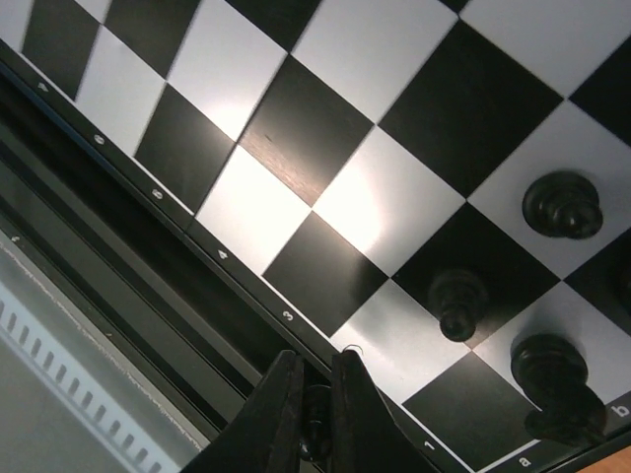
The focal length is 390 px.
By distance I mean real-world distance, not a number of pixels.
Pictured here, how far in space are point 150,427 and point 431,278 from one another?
7.04 inches

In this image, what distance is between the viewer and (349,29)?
101mm

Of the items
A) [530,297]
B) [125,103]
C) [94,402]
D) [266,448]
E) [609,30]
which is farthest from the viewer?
[94,402]

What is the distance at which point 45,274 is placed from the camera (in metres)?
0.21

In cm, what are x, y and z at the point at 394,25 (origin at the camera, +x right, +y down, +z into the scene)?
(2.0, -5.3, 9.7)

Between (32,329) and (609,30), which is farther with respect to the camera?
(32,329)

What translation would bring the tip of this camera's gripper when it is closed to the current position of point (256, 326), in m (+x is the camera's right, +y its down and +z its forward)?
(-0.027, 0.007, 0.077)

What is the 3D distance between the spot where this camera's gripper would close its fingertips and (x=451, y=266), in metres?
0.05

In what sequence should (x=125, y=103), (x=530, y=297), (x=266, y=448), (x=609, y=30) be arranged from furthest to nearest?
(x=125, y=103), (x=530, y=297), (x=609, y=30), (x=266, y=448)

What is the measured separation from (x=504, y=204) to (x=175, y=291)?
0.14m

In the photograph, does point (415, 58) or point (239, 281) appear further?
point (239, 281)

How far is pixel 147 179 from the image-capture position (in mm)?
141

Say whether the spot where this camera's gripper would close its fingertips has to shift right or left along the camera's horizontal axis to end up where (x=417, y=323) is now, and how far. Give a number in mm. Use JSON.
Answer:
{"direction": "right", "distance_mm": 30}

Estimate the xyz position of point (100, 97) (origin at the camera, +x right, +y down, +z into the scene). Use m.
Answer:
(-0.078, -0.050, 0.139)

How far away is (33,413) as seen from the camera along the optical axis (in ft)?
0.82

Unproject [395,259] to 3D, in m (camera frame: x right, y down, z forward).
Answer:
(0.023, 0.007, 0.114)

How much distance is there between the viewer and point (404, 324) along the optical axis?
0.12m

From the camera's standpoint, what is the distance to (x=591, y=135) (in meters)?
0.09

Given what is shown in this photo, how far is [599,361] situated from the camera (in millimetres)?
101

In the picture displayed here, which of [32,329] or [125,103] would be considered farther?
[32,329]

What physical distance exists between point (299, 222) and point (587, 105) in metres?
0.08

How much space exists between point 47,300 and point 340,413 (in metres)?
0.21

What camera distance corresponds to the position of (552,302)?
0.331 ft

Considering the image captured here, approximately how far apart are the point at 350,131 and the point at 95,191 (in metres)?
0.14

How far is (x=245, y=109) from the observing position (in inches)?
4.68

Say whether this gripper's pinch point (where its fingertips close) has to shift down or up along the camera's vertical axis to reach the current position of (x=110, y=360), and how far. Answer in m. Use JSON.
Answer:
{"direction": "down", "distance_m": 0.031}

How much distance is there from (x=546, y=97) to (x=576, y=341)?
2.50 inches
